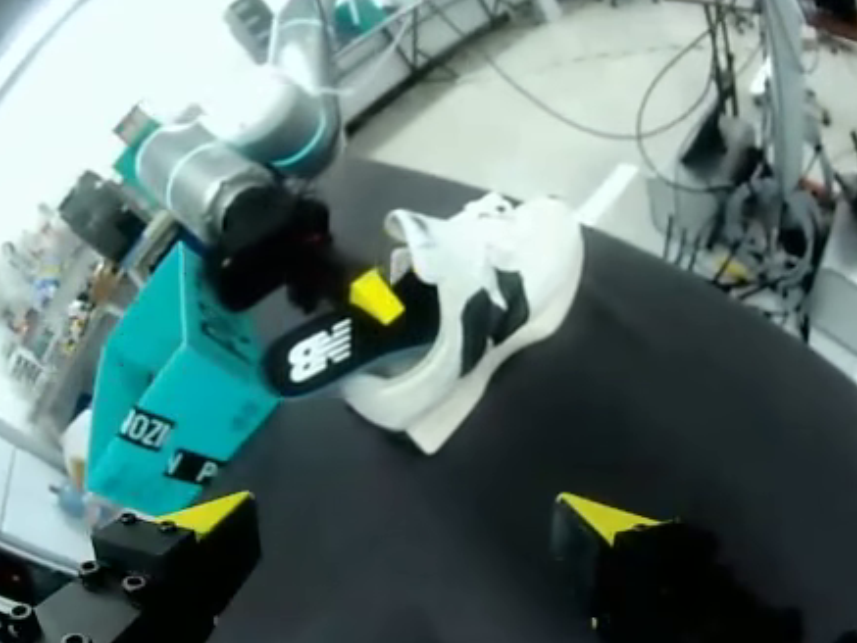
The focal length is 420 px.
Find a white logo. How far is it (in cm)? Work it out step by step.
Position in the image: (324, 349)
Endpoints: (293, 366), (350, 336)
Size in the image = √((350 - 293)² + (366 - 336)²) = 64 px
Real size ≈ 4.7 cm
Distance from the camera = focal length × real size / size in the image = 420 × 4.7 / 64 = 30.8 cm
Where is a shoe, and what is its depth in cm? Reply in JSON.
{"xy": [504, 265], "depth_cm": 34.7}
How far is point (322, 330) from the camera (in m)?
0.294
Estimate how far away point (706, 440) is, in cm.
24.5
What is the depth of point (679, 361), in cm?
28.7
